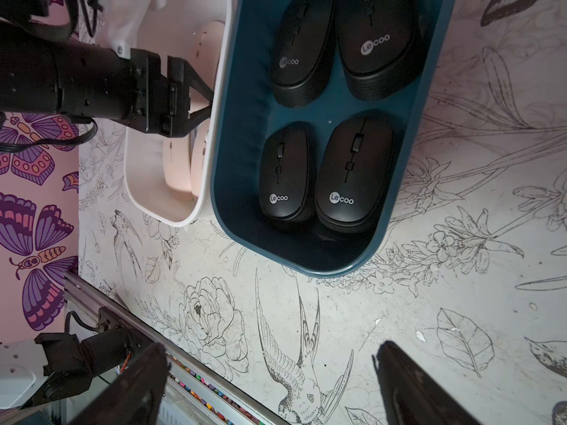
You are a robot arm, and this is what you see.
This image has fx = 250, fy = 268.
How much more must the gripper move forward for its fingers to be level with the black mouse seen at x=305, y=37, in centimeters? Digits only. 20.5
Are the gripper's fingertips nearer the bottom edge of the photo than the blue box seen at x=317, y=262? yes
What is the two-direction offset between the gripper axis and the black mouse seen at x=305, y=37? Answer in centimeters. right by 2.9, up by 12.3
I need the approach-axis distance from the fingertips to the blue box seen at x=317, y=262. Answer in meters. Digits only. 0.101
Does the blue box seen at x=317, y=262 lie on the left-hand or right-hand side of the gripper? right
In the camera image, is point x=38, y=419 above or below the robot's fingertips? below
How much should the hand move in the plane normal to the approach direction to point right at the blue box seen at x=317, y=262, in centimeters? right by 3.6, down by 3.1
